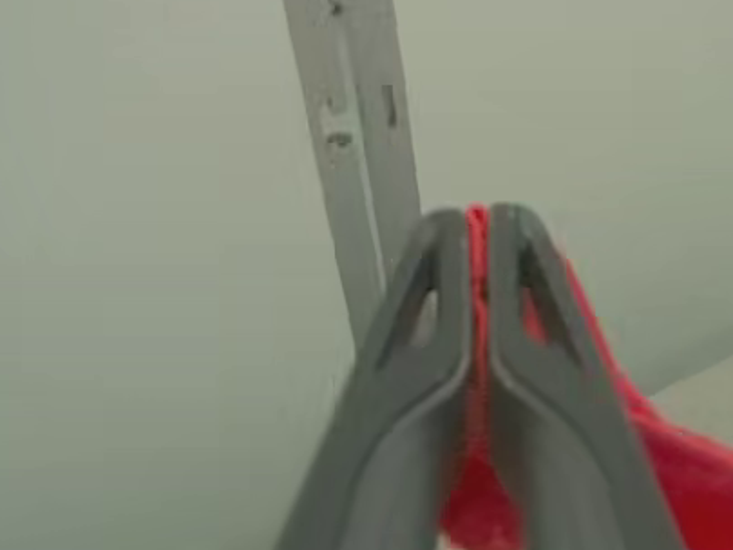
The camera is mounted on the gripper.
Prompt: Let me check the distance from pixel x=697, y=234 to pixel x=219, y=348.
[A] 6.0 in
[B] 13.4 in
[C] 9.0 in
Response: B

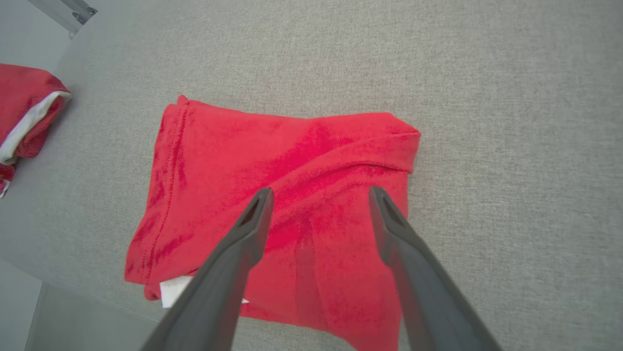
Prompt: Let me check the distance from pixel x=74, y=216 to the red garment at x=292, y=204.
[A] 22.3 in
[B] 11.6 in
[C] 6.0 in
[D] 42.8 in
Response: B

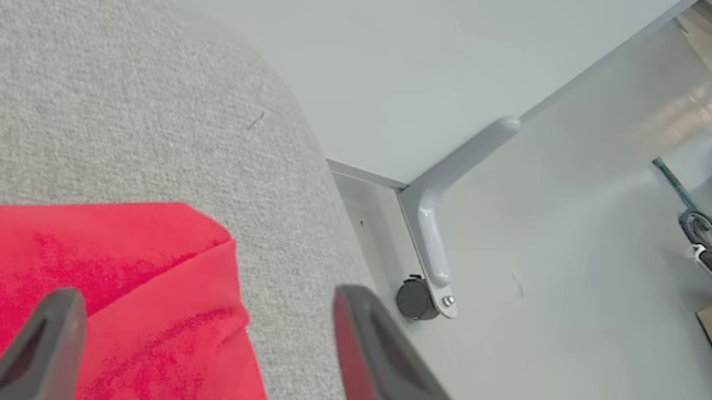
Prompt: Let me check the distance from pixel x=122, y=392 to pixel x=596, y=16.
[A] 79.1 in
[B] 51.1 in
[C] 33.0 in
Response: C

